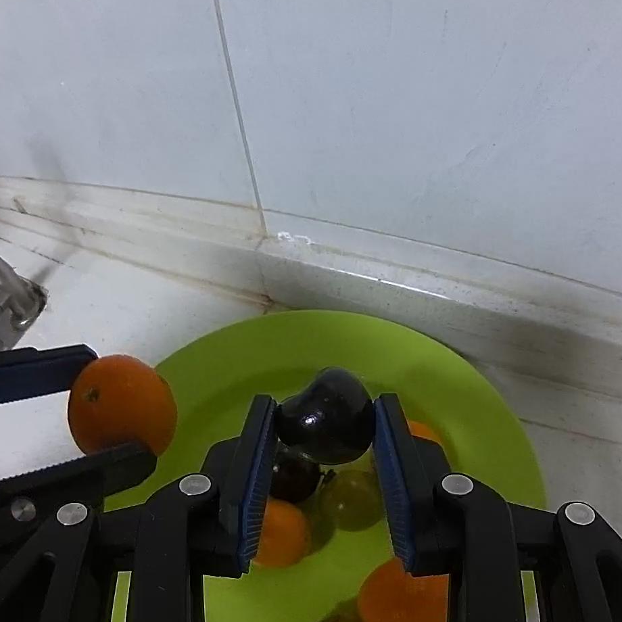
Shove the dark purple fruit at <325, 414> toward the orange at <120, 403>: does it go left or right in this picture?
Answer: left
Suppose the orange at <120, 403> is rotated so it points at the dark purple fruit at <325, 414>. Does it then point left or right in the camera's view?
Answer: right
